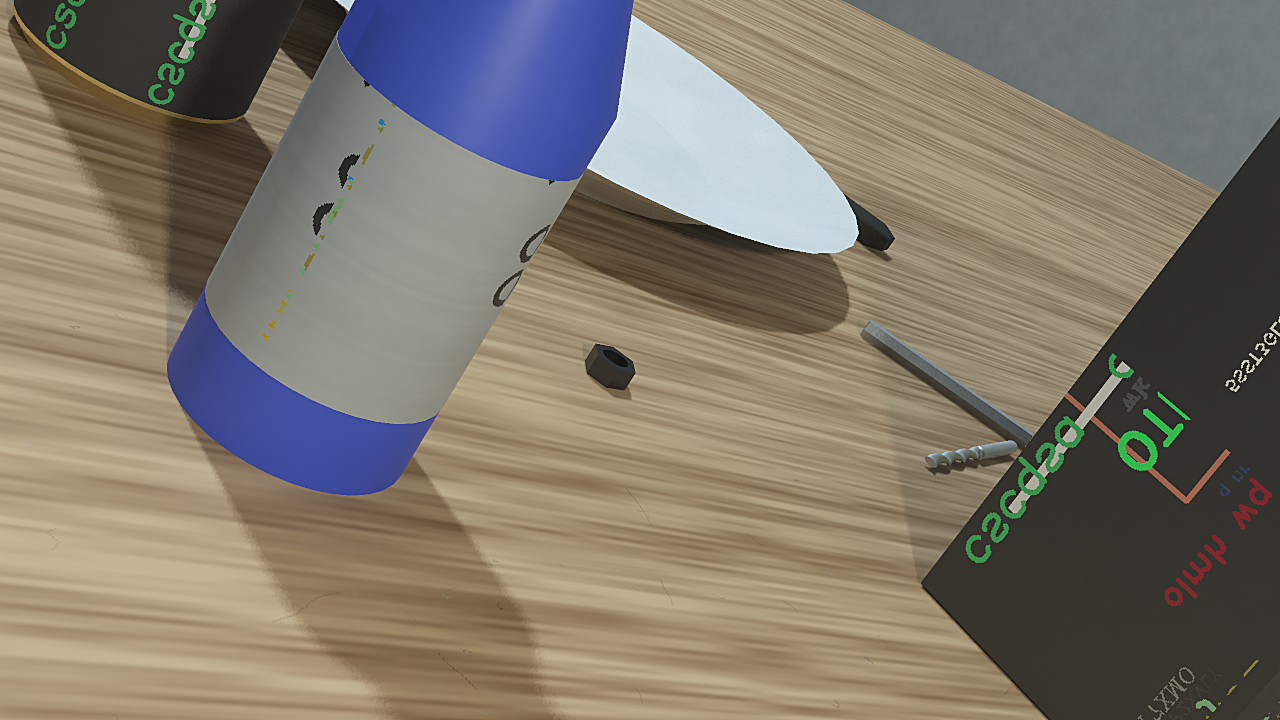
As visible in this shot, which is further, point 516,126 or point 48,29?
point 48,29

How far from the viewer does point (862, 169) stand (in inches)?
27.91

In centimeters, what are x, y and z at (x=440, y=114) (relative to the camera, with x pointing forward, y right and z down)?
(23.3, -2.8, -3.5)

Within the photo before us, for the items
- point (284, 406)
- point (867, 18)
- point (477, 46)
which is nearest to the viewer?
point (477, 46)

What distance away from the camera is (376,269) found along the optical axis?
0.243 meters

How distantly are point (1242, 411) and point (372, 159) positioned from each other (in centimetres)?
17.8

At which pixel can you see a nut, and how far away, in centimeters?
(609, 367), 35.6 centimeters

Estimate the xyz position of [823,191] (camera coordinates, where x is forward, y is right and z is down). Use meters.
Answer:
(0.546, 0.061, -0.056)

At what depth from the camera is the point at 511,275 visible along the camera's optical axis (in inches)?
10.05

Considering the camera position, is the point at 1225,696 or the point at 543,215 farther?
the point at 1225,696

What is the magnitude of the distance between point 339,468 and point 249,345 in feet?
0.080

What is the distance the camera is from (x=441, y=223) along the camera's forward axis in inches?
9.46

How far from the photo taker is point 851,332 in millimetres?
494

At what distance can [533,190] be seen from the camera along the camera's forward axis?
24.4cm

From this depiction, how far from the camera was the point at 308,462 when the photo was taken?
10.10 inches

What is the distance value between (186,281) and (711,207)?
236mm

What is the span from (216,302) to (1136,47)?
4.002 m

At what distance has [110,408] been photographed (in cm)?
24.8
